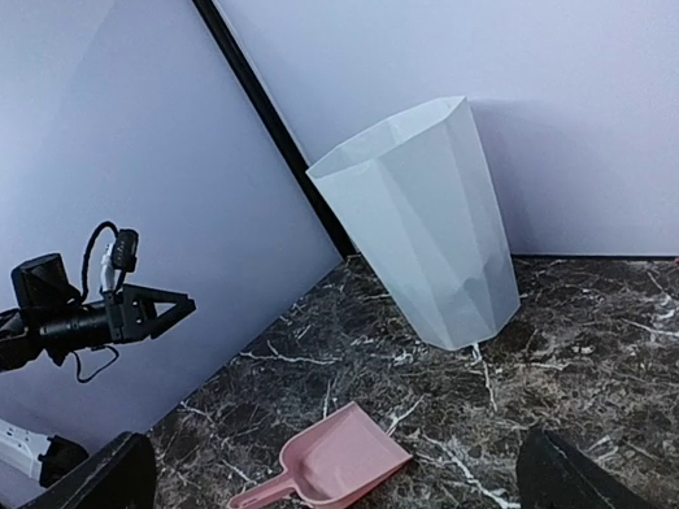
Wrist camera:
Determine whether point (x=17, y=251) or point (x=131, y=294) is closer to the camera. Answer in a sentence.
Checking point (x=17, y=251) against point (x=131, y=294), the one with less depth is point (x=131, y=294).
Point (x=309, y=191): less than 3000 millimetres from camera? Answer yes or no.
Yes
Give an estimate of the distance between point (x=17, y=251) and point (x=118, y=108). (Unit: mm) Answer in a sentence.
As the crow flies, point (x=17, y=251) to point (x=118, y=108) is 351 millimetres.
